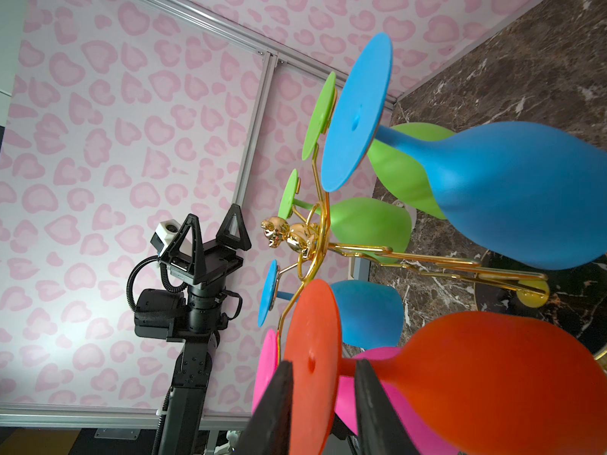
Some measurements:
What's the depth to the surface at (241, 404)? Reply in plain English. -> Depth: 0.82 metres.
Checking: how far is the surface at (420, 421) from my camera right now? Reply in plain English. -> Roughly 0.13 metres.
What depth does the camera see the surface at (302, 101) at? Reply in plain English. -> Approximately 0.79 metres.
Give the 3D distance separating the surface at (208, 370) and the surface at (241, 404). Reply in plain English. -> They're about 0.47 metres apart.
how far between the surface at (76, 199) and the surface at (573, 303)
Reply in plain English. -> I'd say 0.99 metres.
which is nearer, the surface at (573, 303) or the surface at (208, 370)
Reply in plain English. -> The surface at (573, 303), I think.
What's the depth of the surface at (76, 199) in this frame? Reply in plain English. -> 0.70 metres from the camera.
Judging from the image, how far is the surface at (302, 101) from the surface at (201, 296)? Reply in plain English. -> 0.61 metres or so.
